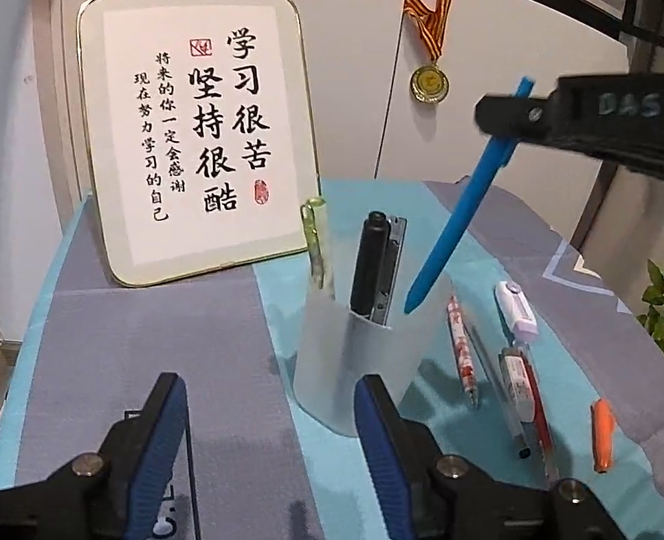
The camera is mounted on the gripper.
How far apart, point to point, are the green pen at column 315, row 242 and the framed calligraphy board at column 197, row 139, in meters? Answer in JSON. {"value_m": 0.17}
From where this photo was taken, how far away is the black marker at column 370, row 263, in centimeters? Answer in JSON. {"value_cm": 17}
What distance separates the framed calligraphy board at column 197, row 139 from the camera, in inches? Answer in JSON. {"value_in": 12}
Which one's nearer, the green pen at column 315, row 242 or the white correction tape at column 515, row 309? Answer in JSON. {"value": "green pen"}
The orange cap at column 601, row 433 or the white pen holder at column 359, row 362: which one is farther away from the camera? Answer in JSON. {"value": "orange cap"}
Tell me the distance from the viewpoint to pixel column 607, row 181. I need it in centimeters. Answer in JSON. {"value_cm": 83}
